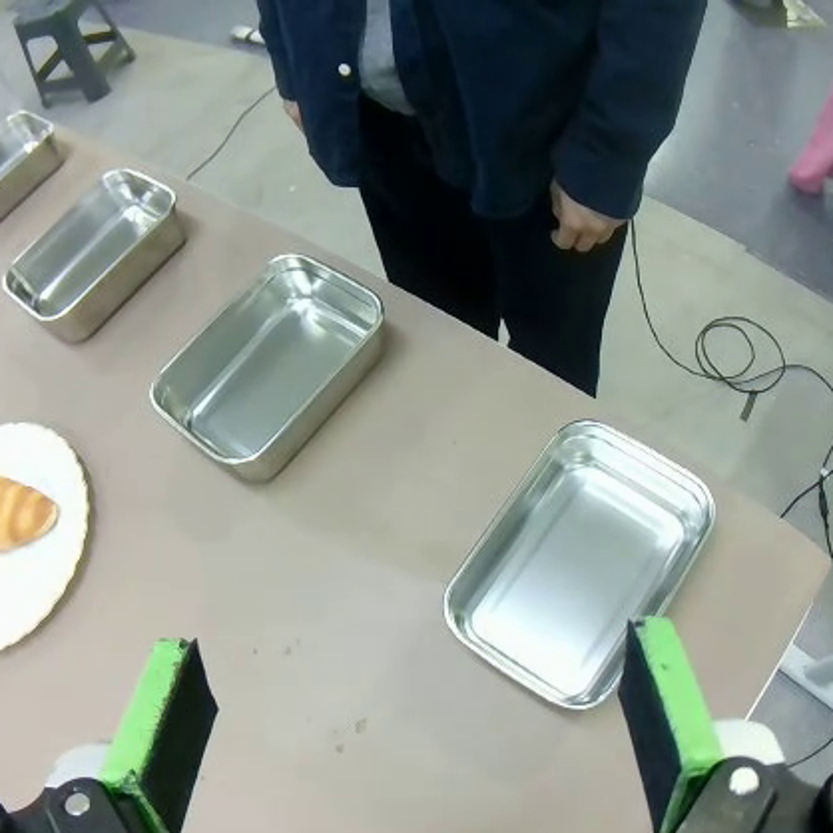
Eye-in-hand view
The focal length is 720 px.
**Looking at the gripper camera image, is the tray at pixel x=262, y=377 narrower than 40 centimeters? Return JSON.**
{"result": true}

**In which horizontal direction must the tray at pixel x=262, y=377 be translated to be centred in the frame? Return JSON.**
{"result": "right"}

